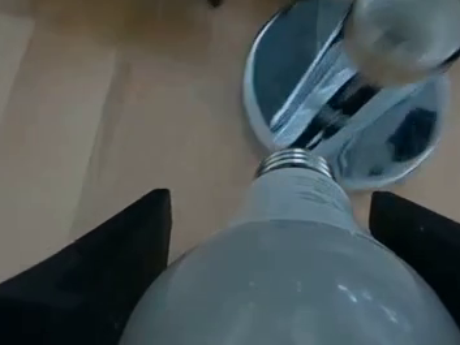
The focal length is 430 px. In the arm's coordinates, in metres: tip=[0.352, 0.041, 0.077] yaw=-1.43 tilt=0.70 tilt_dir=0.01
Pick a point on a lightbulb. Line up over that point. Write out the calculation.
Lightbulb: at (295, 275)
Spot straight below the gripper: (234, 234)
Offset right in the picture ≈ -0.005 m, ignoring height (the point only appears right of the landing spot because of the viewpoint)
Offset up in the picture ≈ -0.017 m
Picture right, in the arm's axes = (cos(yaw), sin(yaw)) = (cos(-1.43), sin(-1.43)) = (0.140, -0.990)
Picture up, in the arm's axes = (-sin(yaw), cos(yaw)) = (0.990, 0.140)
Move = offset right × picture right + offset up × picture up = -0.005 × (0.140, -0.990) + (-0.017) × (0.990, 0.140) = (-0.018, 0.003) m
Target = tip + move = (0.352, 0.041) + (-0.018, 0.003) = (0.334, 0.044) m
Length of the move = √((-0.018)² + 0.003²) = 0.018 m
Lined up already (within 0.02 m)? 0.018 < 0.02, so yes
